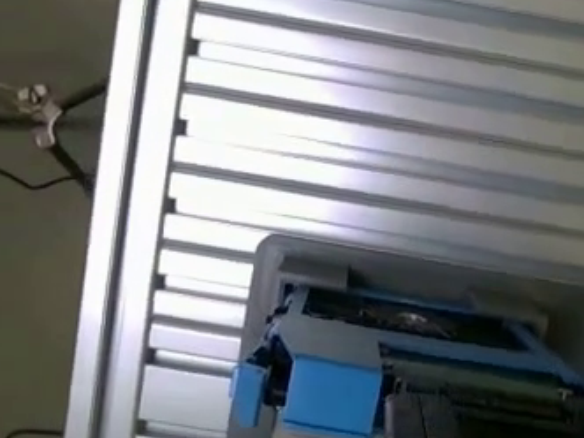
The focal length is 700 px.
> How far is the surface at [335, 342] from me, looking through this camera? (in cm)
Approx. 22.1 centimetres.
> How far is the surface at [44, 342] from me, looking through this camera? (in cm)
Approx. 127.6 centimetres.
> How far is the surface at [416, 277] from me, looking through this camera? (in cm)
Approx. 34.6 centimetres.
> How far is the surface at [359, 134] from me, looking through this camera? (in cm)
Approx. 34.6 centimetres.
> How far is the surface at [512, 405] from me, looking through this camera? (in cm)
Approx. 19.9 centimetres.
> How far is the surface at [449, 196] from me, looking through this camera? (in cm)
Approx. 34.4 centimetres.
